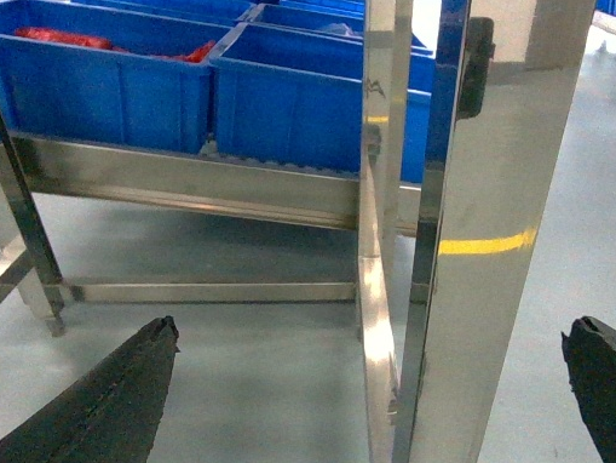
Estimate the distance that separates the spot at [70, 173] and the spot at [547, 120]. A string stretched from the spot at [70, 173] to the spot at [547, 120] would measure 0.859 m.
Which one is less deep in the scene, the spot at [177, 298] or the spot at [69, 428]? Depth-wise, of the spot at [177, 298] and the spot at [69, 428], the nearer is the spot at [69, 428].
Let me know the depth of the spot at [547, 120]. Relative to the camera, the spot at [547, 120] sits at a depth of 0.165 m.
The spot at [142, 457] — depth? In this image, the depth of the spot at [142, 457] is roughly 0.092 m.
Is the distance from the camera to the spot at [243, 139] greater than the distance to the spot at [362, 206]? True or false? True
Any idea how far the spot at [142, 457] is from the spot at [177, 298]? The Euclidean distance from the spot at [142, 457] to the spot at [177, 298] measures 0.893 m.
If I'm looking through this camera, how far away is the spot at [70, 173]? The estimated depth of the spot at [70, 173] from the camera is 0.861 m.
